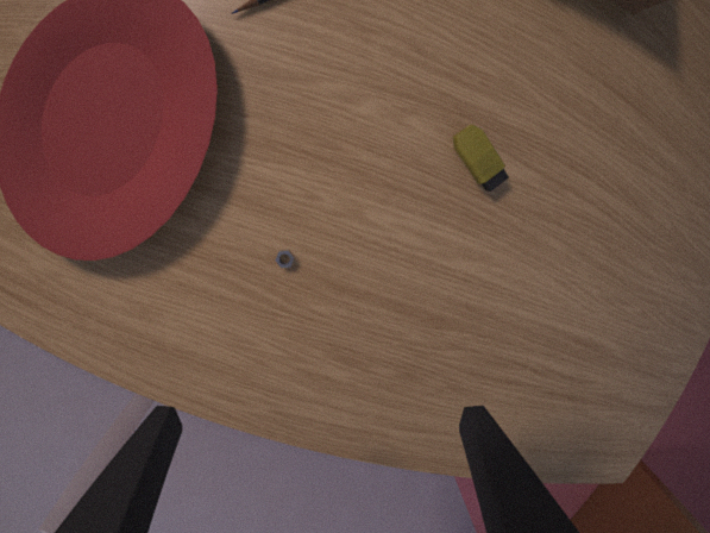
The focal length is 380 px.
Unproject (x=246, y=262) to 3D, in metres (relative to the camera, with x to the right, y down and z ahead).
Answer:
(-0.064, -0.003, 0.216)

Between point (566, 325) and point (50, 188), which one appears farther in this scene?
point (566, 325)

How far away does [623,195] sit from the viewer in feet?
0.732

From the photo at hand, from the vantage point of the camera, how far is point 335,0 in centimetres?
18.2

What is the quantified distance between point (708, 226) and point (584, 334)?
174 millimetres

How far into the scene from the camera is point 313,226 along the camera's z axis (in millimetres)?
214

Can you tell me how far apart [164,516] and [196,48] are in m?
0.526

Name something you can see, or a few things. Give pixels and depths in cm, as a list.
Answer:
- nut (284, 264): 21.4 cm
- plate (105, 119): 18.4 cm
- plug (479, 157): 20.1 cm

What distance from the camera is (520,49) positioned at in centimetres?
19.5

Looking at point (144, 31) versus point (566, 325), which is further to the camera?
point (566, 325)

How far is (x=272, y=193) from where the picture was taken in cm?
20.8

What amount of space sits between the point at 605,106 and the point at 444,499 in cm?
67.8

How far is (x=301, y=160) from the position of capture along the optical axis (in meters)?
0.205

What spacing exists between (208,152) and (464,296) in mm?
179

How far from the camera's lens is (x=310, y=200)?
21.1 centimetres

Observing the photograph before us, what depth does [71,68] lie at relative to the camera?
0.563 feet

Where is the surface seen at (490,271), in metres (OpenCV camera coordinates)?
(0.086, 0.003, 0.229)

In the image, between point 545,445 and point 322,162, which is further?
point 545,445
